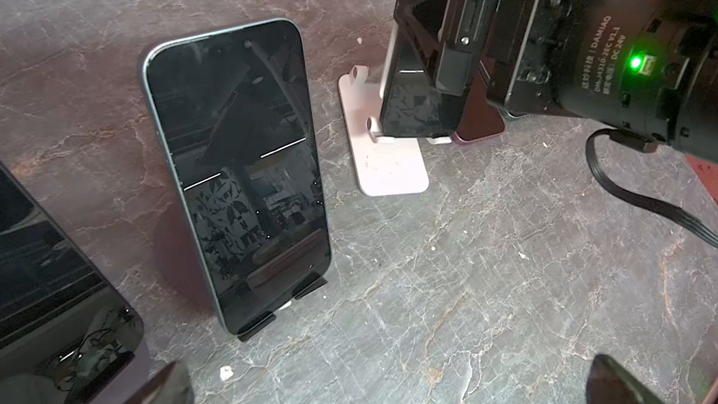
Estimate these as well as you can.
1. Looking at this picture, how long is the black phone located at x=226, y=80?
Around 0.144 meters long.
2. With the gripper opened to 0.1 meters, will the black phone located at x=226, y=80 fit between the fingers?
yes
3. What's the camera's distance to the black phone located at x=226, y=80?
Maybe 0.167 meters.
